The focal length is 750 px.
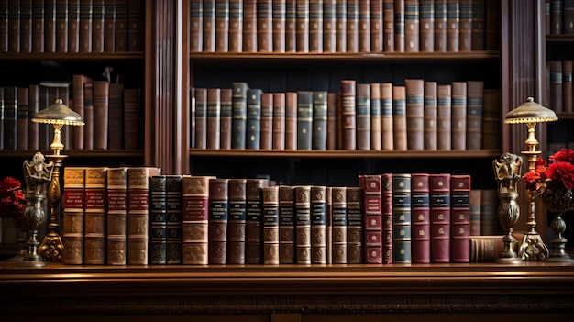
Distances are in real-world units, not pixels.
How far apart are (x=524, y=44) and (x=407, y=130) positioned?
0.64 meters

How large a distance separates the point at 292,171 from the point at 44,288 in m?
1.63

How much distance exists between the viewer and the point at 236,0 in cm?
340

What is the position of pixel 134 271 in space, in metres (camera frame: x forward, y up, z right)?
(2.28, -0.34, -0.47)

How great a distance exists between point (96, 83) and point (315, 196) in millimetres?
1506

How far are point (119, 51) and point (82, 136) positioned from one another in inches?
16.6

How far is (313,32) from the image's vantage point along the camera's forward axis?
3391 millimetres

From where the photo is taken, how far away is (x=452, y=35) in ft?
11.1

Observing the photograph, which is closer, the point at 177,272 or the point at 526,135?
the point at 177,272

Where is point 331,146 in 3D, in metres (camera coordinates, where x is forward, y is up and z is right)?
(3.38, 0.07, 0.20)

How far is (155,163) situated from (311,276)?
129 cm

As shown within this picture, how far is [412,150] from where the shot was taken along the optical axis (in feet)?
11.0

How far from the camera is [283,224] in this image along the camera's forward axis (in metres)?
2.37

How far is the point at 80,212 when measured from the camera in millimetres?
2367

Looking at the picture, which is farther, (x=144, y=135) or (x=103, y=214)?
(x=144, y=135)

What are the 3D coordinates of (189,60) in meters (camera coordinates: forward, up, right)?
(3.38, 0.46, -0.44)

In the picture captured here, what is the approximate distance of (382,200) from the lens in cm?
239

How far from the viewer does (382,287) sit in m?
2.30

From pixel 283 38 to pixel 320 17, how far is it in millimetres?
190

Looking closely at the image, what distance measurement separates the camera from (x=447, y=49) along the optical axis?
3395mm
